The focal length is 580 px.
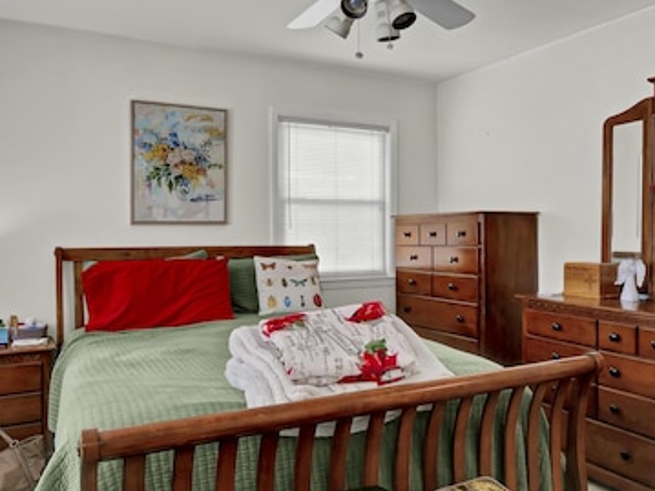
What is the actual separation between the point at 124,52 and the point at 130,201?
0.97 m

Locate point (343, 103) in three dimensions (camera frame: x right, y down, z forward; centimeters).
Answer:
(13, -111, 453)

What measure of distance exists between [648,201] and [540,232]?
0.82 meters

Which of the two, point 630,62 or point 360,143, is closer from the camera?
point 630,62

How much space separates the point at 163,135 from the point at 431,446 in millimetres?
2881

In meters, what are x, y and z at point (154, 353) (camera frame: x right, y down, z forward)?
(-0.75, 0.47, 2.56)

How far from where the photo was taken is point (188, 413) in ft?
5.75

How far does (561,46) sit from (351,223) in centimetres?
195

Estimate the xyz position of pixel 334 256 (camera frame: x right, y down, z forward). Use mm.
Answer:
(63, 85, 4563)

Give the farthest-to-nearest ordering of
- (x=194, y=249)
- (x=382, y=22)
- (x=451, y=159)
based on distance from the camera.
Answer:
(x=451, y=159), (x=194, y=249), (x=382, y=22)

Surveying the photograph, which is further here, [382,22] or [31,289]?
[31,289]

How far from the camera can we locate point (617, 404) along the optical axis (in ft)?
9.24

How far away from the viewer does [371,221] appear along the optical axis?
4705 mm

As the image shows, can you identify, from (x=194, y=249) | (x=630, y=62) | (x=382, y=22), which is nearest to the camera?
(x=382, y=22)

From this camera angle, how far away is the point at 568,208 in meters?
3.76

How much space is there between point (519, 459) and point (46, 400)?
99.5 inches

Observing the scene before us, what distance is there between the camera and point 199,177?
402cm

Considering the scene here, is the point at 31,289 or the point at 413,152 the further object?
the point at 413,152

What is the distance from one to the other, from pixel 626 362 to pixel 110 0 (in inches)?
128

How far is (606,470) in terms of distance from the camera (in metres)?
2.88

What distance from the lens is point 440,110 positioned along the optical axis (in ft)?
15.9

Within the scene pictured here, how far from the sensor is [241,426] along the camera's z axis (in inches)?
55.3

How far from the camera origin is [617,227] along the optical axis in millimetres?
3402
